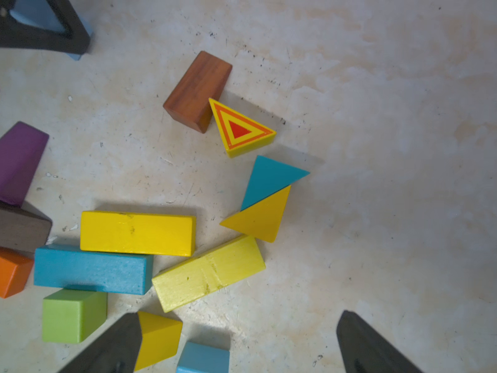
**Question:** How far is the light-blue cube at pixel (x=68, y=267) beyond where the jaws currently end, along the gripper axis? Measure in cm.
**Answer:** 6.4

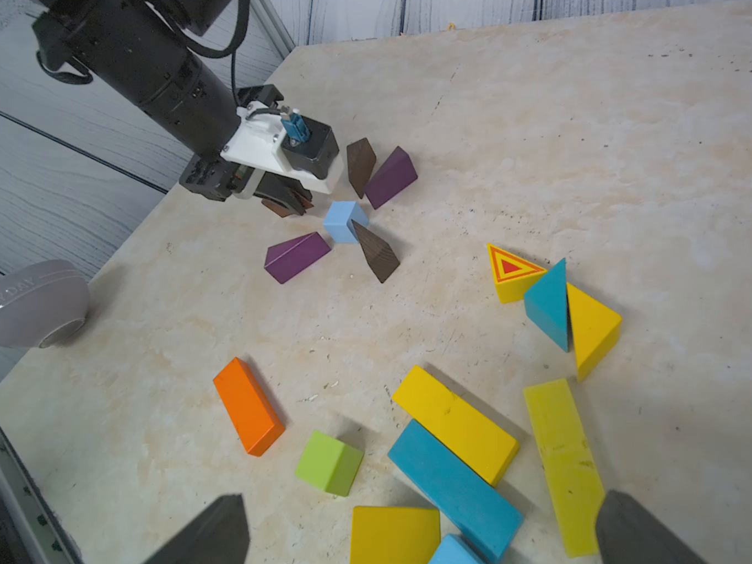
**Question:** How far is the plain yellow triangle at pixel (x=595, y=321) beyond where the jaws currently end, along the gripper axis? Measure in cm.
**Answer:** 13.9

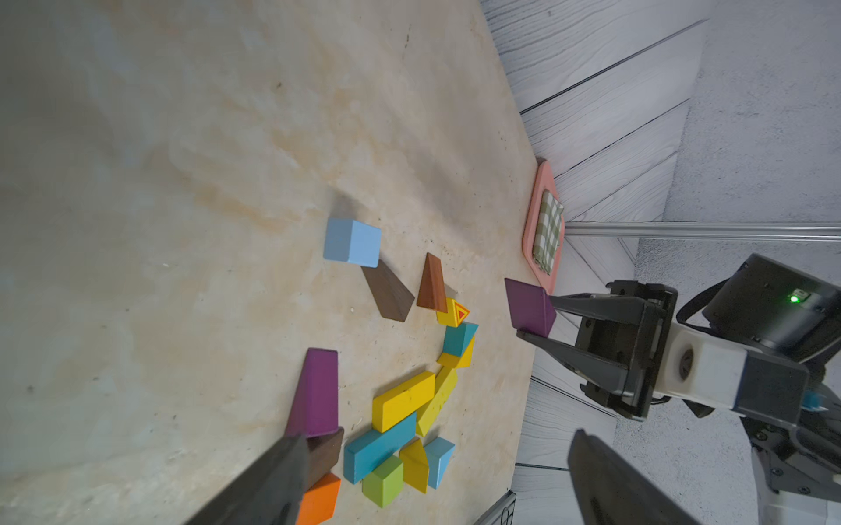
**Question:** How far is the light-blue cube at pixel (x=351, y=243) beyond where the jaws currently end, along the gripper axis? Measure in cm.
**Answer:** 14.2

